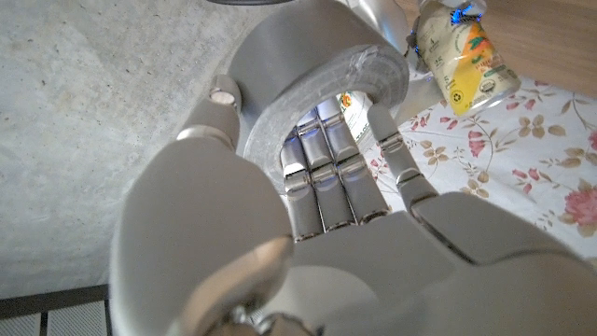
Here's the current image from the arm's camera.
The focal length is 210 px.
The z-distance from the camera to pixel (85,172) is 0.76 m.
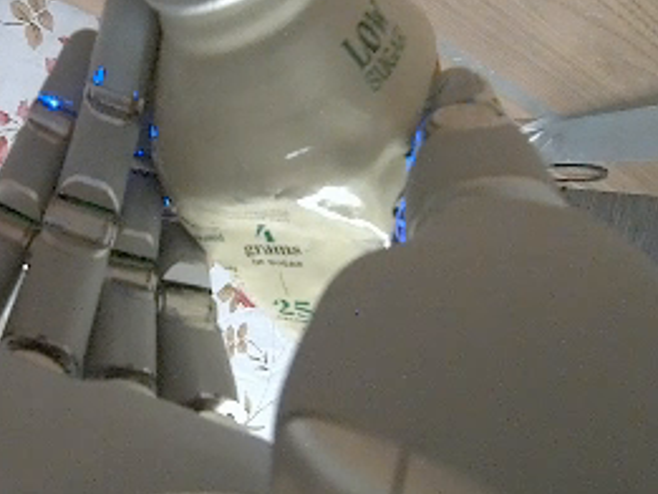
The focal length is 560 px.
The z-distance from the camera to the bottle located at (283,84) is 0.11 m.
